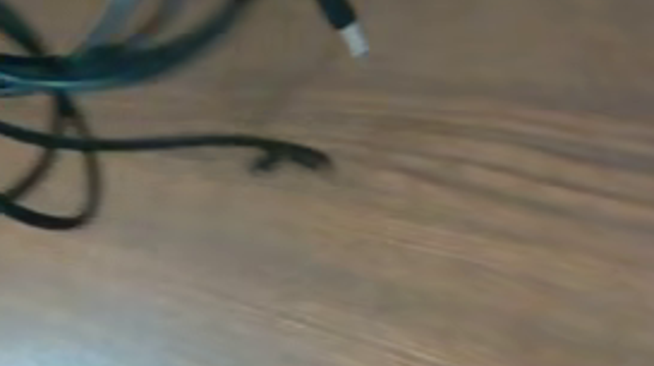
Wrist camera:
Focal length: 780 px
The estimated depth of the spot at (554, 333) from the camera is 309 mm.
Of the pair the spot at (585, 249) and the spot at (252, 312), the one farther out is the spot at (252, 312).
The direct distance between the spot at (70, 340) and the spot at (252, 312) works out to 112 mm.
